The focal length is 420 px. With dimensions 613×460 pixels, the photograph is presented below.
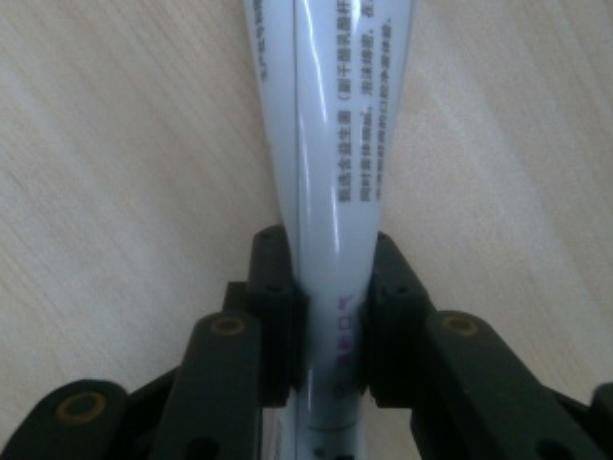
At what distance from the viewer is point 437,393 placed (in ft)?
0.216

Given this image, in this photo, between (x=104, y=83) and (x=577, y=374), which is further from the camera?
(x=577, y=374)

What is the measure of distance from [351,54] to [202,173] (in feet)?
0.176

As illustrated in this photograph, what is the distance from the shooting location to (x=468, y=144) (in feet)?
0.360

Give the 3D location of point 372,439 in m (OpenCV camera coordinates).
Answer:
(0.019, 0.060, 0.120)

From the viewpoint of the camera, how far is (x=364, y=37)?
67 millimetres

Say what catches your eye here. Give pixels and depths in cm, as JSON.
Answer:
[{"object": "wooden table", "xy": [46, 173], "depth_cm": 10.3}]

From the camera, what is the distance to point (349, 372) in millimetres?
81

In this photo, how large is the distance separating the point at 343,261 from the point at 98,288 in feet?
0.243

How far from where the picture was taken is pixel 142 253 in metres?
0.110

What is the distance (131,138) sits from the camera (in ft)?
0.337

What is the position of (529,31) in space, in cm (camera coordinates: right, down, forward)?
(5.4, -4.8, 10.4)

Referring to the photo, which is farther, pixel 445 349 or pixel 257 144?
pixel 257 144

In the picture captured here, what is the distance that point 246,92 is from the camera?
0.336 ft

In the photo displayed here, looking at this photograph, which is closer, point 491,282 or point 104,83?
point 104,83

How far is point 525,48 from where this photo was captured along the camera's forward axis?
105mm

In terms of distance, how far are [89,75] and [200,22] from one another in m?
0.030

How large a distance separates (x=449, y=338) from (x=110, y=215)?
0.087 m
